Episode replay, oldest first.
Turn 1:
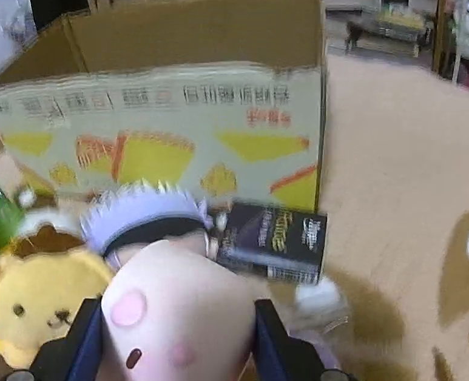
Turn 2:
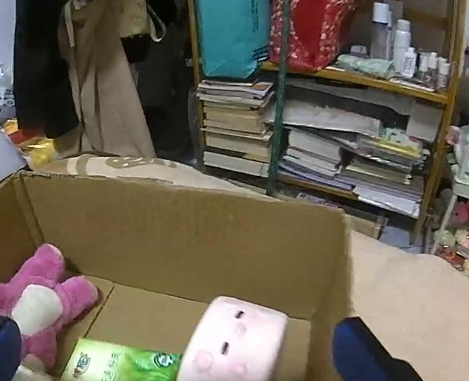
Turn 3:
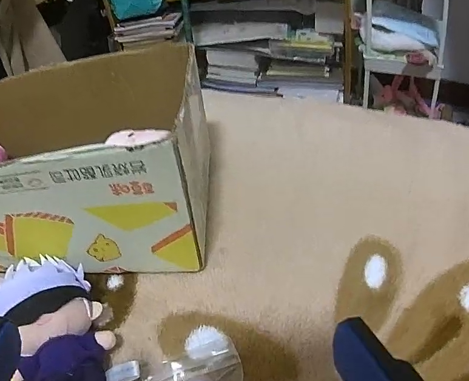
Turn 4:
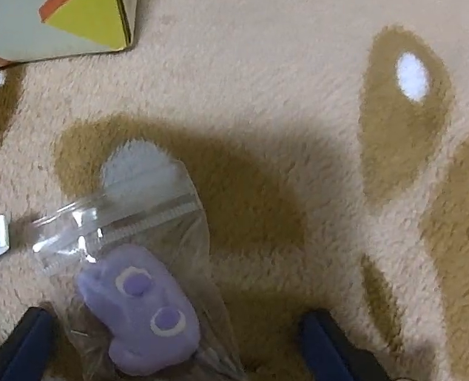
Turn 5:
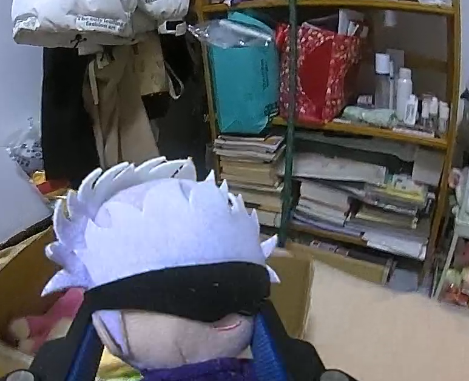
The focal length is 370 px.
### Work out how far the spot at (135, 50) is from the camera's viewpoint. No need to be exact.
1062 millimetres

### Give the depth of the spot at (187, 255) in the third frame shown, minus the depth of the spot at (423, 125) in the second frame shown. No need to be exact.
-648 millimetres

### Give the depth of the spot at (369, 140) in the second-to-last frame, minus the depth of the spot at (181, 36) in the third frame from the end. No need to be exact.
-885 millimetres

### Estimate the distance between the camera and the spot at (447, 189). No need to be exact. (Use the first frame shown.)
264 millimetres

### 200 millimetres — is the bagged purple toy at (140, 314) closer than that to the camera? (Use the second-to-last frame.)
yep

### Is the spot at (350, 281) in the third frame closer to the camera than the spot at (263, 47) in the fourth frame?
nope

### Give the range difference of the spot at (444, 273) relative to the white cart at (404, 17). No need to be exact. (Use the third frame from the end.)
-566 millimetres

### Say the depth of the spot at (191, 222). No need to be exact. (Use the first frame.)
231 millimetres

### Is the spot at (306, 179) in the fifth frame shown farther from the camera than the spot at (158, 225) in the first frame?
yep

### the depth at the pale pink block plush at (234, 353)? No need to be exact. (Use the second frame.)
199 millimetres

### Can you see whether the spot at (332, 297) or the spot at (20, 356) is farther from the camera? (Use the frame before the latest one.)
the spot at (332, 297)

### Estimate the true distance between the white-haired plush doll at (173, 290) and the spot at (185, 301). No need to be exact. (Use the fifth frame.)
5 millimetres

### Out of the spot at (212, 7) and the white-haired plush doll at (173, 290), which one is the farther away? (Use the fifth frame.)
the spot at (212, 7)

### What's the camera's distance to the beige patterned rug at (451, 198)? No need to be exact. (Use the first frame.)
257 millimetres

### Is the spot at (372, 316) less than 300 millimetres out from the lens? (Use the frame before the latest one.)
yep

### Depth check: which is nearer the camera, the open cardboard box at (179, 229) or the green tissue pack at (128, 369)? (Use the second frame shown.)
the green tissue pack

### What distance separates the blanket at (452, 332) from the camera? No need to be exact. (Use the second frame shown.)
274 millimetres

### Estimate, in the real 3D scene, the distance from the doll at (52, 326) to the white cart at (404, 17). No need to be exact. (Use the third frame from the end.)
968 millimetres

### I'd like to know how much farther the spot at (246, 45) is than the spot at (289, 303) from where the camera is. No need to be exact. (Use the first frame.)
98 millimetres

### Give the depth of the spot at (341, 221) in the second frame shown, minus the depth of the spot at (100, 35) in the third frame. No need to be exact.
-868 millimetres

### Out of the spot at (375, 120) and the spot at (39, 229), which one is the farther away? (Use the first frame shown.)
the spot at (375, 120)

